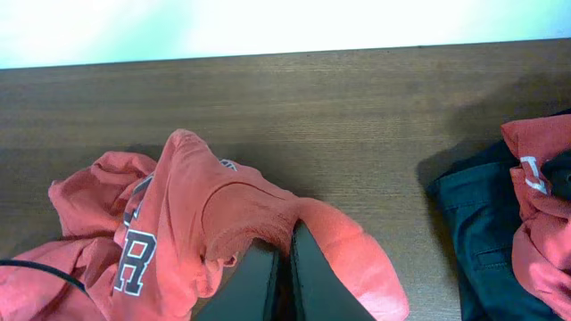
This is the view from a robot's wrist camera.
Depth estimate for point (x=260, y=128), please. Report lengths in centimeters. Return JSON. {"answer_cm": 41}
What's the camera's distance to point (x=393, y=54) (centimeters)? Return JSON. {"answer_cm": 42}
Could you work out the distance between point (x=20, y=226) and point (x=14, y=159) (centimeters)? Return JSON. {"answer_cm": 11}
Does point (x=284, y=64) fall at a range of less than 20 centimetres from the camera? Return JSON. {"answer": false}
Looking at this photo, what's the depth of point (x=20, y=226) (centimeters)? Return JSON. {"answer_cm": 41}
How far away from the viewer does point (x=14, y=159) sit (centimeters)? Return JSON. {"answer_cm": 45}
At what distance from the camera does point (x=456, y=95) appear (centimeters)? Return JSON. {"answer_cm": 39}
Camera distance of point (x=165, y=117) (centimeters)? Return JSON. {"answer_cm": 44}
